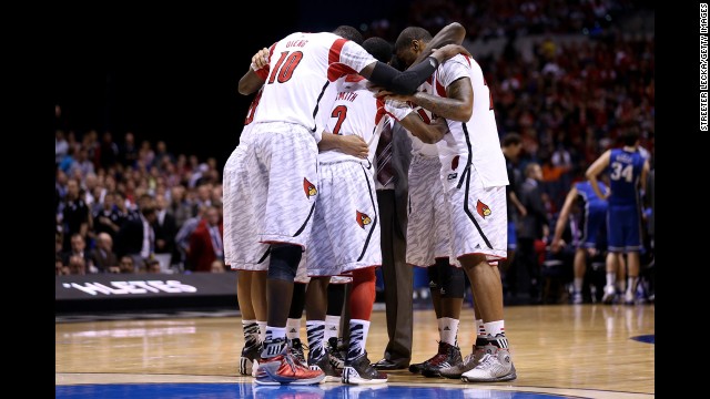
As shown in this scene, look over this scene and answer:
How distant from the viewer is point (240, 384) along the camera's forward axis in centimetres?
566

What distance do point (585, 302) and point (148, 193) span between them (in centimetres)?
666

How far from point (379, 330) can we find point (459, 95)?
13.2 ft

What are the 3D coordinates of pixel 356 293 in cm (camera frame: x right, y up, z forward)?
(1, -51, 586)

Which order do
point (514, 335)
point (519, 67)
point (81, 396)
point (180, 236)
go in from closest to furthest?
point (81, 396) < point (514, 335) < point (180, 236) < point (519, 67)

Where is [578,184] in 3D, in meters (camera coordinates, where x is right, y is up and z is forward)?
(3.05, 0.20, 14.73)

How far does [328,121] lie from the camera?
612 cm

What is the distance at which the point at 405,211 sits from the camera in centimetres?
689

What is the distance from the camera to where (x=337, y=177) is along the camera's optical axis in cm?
580

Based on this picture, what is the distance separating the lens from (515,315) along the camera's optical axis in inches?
467

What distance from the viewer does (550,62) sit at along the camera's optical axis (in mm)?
27266

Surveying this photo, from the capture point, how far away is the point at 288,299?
5566mm

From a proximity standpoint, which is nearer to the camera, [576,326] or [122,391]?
[122,391]

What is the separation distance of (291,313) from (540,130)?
18.8 metres

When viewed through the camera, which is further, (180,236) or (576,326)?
(180,236)

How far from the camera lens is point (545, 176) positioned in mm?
21578

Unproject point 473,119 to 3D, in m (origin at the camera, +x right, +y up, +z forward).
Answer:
(0.66, 0.45, 6.07)

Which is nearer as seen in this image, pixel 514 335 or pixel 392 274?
pixel 392 274

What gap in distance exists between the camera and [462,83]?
19.6ft

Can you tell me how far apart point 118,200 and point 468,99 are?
10229mm

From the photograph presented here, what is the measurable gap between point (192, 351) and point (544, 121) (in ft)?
59.4

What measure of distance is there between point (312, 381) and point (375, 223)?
90cm

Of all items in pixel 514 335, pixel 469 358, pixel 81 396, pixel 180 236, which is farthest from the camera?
pixel 180 236
